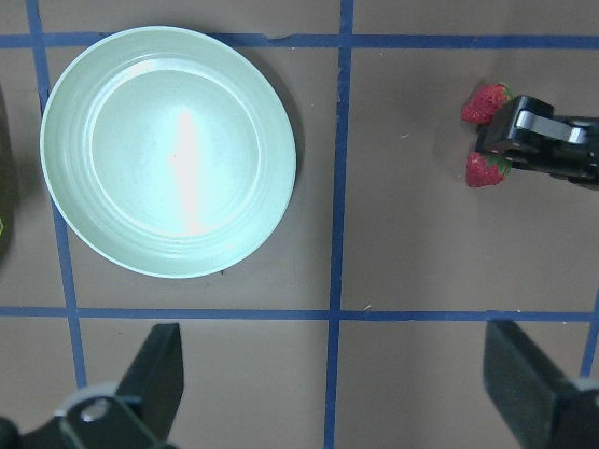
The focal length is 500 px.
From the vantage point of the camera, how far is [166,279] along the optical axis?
44.8 centimetres

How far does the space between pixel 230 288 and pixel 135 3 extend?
244mm

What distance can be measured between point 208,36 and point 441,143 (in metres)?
0.203

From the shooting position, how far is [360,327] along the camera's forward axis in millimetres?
464

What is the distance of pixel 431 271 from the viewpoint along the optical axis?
1.463ft

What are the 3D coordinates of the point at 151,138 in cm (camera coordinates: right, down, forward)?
(-11.9, -6.9, 40.2)

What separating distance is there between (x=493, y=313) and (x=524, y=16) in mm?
252

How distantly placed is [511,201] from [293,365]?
9.60 inches

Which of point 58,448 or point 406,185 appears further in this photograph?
point 406,185

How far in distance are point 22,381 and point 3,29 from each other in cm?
32.0

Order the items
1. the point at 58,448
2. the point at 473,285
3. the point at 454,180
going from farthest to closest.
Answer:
1. the point at 473,285
2. the point at 454,180
3. the point at 58,448

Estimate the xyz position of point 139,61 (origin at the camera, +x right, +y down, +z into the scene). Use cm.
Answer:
(-12.1, -12.3, 37.7)

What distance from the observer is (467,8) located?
375 mm

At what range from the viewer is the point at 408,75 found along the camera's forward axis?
391mm

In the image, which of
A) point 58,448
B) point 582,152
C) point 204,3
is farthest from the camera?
point 204,3

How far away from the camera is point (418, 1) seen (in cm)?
37.4

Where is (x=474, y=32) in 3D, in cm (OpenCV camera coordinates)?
(13.4, -14.7, 38.1)

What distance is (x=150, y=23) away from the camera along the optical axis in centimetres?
37.9

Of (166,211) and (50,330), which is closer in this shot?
(166,211)

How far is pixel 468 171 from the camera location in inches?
16.10

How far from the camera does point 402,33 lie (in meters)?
0.381

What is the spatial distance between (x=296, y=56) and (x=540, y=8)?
0.613 ft

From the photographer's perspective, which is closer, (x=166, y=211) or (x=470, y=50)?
(x=470, y=50)
